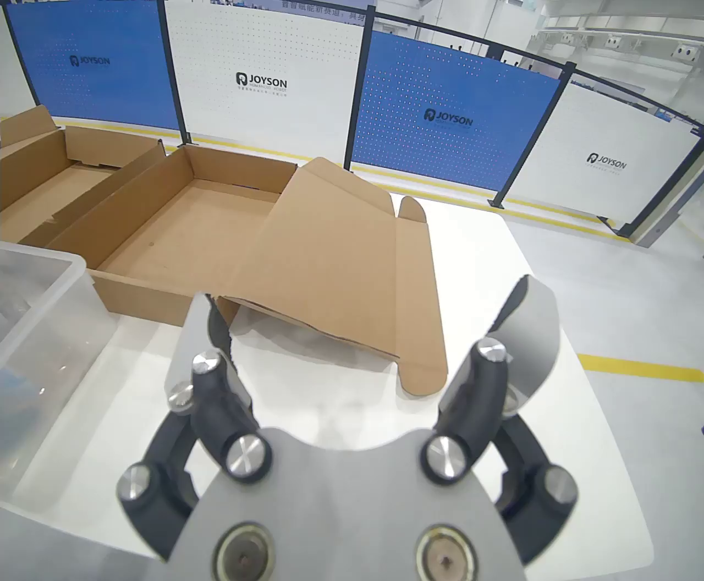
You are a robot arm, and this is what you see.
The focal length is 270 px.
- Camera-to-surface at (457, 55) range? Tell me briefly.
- The depth of the surface at (457, 55) is 1.7 m.
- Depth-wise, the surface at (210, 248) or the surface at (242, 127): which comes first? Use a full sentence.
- Measured from the camera, the closer of the surface at (210, 248) and the surface at (242, 127) is the surface at (210, 248).
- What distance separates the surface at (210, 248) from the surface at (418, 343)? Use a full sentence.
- The direct distance between the surface at (210, 248) and the surface at (418, 343) works out to 0.3 m.
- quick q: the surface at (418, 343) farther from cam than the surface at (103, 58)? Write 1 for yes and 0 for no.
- 0
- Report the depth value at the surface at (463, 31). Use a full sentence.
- Looking through the camera, the surface at (463, 31) is about 2.1 m away.
